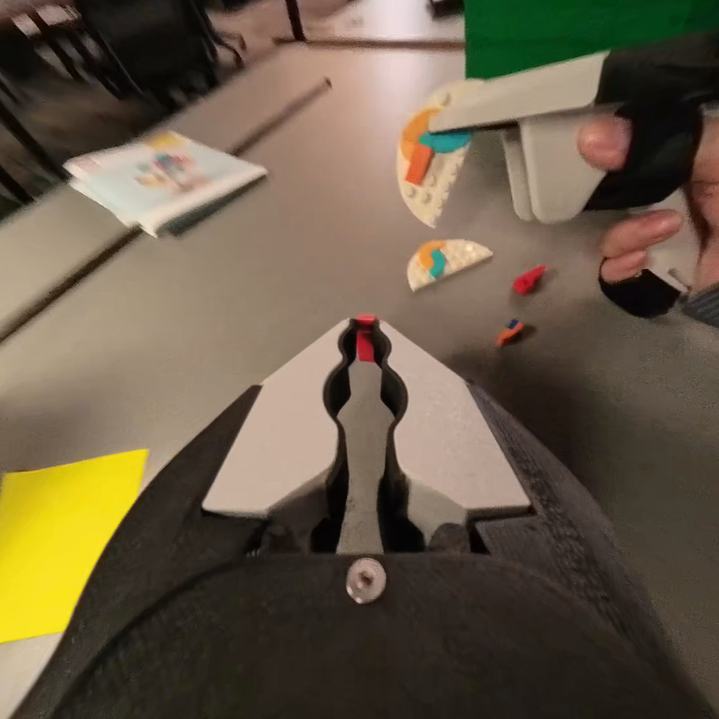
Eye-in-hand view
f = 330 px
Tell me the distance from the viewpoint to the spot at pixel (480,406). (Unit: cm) 8.8 centimetres
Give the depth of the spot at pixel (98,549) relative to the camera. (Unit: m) 0.165 metres
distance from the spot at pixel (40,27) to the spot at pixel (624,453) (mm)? 2455 millimetres
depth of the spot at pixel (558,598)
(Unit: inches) 1.9 inches
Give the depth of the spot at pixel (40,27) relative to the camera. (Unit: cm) 144.1 centimetres
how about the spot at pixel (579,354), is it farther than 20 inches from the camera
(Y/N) N
